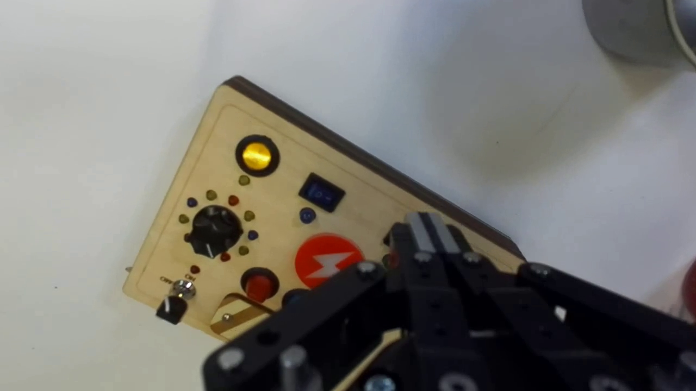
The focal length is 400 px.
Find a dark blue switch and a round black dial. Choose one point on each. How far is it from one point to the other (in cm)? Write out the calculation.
Dark blue switch: at (322, 192), depth: about 20.7 cm
Round black dial: at (217, 231), depth: about 20.7 cm
Gap in the image plane: about 5.8 cm
Depth gap = 20.7 - 20.7 = 0.0 cm
Distance = sqrt(gap in the image plane^2 + depth gap^2) = sqrt(5.8^2 + 0.0^2) = 5.8 cm
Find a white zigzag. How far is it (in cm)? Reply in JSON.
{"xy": [326, 265], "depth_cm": 22.3}
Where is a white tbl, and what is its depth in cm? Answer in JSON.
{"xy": [109, 109], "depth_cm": 22.5}
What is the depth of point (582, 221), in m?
0.235
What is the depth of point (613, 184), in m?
0.225
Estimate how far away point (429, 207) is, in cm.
20.9
